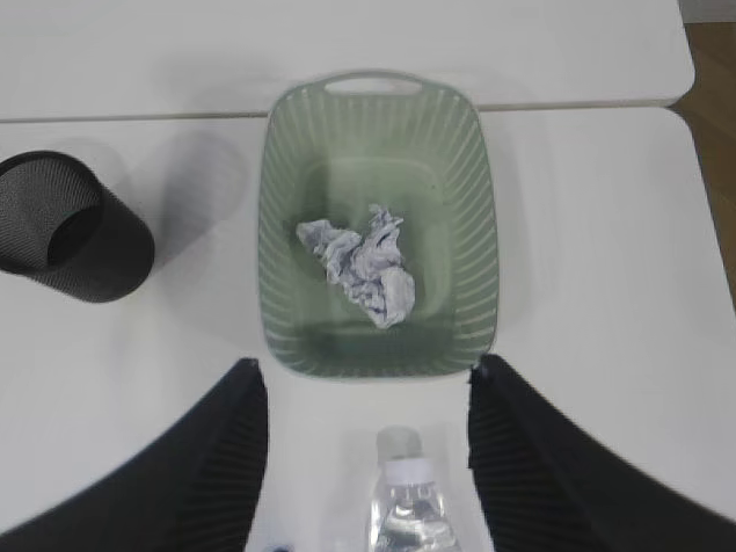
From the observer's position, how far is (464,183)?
17.15 inches

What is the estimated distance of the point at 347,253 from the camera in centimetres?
42.5

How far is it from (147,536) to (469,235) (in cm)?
38.0

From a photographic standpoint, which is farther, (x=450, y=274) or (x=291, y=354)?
(x=450, y=274)

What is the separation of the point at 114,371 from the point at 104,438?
0.158 ft

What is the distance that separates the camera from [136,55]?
501mm

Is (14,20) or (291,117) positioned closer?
(291,117)

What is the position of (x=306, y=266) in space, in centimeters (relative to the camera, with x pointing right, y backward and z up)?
(-4.9, -45.6, 0.8)

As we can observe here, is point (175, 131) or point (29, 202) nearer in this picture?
point (29, 202)

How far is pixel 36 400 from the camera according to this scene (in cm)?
43.0

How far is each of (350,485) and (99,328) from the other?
8.85 inches

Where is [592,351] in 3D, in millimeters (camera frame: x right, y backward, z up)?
(174, -445, -59)

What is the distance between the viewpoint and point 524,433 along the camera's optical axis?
0.284ft

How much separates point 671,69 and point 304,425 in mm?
447

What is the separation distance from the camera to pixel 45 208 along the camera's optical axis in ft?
1.343

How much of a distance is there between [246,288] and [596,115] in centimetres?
33.7

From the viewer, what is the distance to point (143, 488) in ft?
0.241

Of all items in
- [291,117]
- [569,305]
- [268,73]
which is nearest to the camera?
[291,117]

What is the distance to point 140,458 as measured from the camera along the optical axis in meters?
0.081

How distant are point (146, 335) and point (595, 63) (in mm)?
451

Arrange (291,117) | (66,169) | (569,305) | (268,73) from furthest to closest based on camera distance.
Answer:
(268,73) > (569,305) > (291,117) > (66,169)

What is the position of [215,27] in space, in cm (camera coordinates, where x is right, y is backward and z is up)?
(-13.8, -50.9, 22.4)

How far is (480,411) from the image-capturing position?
10.9 centimetres
